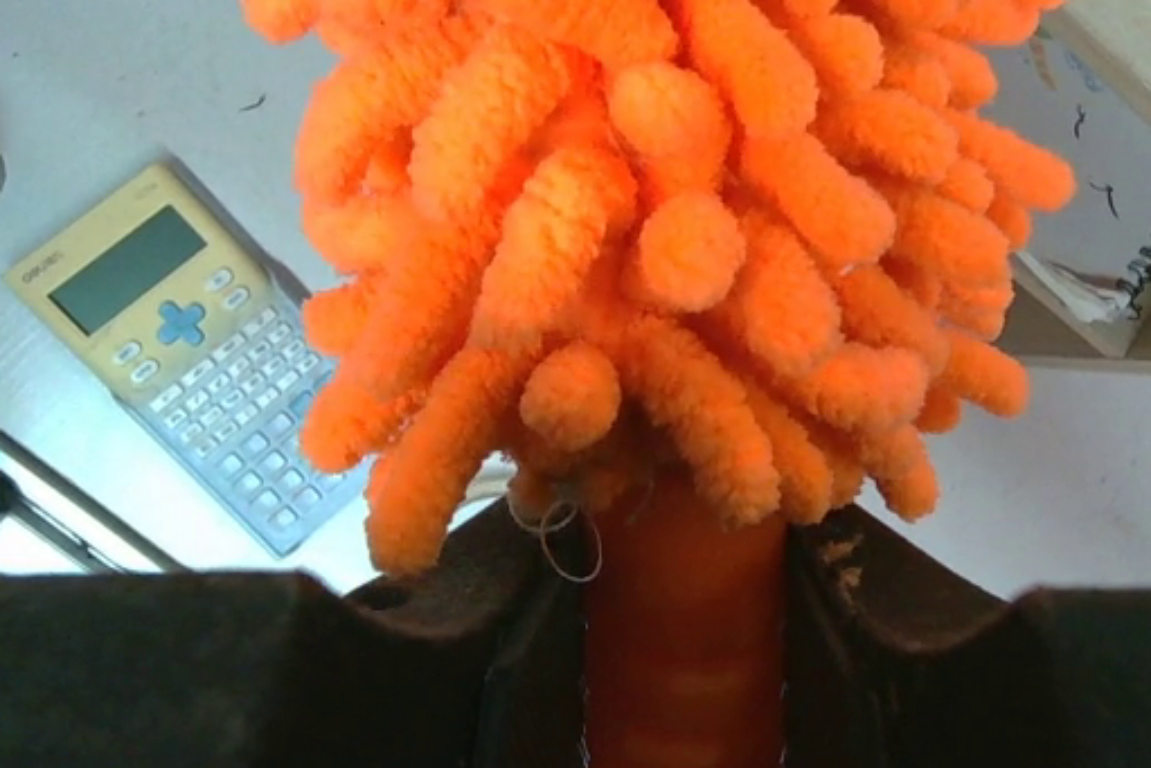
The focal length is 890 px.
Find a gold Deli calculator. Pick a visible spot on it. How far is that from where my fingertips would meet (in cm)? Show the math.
Where the fingertips would meet: pixel (688, 438), depth ≈ 14.9 cm
Gold Deli calculator: pixel (147, 289), depth ≈ 36.9 cm
Ahead = object depth - fingertip depth = 36.9 - 14.9 = 22.0 cm
Right of the fingertips ≈ -22.8 cm
Down from the fingertips ≈ -3.6 cm
Distance = sqrt(ahead^2 + right^2 + down^2) = sqrt(22.0^2 + (-22.8)^2 + (-3.6)^2) = 31.9 cm
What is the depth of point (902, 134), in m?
0.089
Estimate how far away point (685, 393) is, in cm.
8.6
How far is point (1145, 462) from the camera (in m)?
0.522
